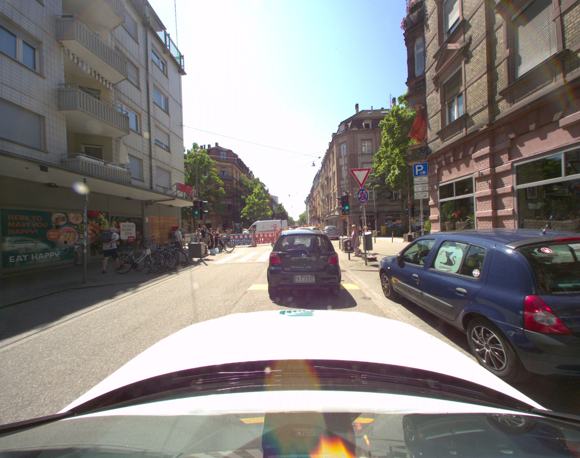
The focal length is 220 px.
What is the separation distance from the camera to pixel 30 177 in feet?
25.0

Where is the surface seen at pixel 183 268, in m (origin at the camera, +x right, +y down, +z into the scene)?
(-4.57, 1.68, 8.96)

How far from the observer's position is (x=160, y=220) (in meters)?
15.4

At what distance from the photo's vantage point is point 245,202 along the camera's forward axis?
48.8 m

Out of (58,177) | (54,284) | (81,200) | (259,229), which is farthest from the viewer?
(259,229)

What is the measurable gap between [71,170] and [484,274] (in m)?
11.2

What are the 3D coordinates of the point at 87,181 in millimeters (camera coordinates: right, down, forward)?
(-8338, -1832, 8762)

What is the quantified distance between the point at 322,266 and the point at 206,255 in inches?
405

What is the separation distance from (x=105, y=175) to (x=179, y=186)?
510cm

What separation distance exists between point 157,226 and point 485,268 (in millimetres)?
17319

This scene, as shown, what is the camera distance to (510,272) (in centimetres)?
223

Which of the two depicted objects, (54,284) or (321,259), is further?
(54,284)

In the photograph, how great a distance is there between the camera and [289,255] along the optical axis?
15.0 feet

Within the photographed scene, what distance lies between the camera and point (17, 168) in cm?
671

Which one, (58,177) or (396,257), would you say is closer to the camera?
(396,257)

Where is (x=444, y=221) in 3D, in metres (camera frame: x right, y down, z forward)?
(7.02, -0.29, 10.15)

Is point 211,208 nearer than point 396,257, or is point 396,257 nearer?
point 396,257

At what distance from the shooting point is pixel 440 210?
32.8 feet

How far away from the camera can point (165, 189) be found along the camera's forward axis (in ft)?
50.7

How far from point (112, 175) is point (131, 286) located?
6524mm

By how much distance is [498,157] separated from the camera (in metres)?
7.10

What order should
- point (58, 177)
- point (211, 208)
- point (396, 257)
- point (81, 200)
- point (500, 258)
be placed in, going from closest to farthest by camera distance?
point (500, 258) → point (396, 257) → point (58, 177) → point (81, 200) → point (211, 208)

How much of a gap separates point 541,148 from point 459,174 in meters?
2.81
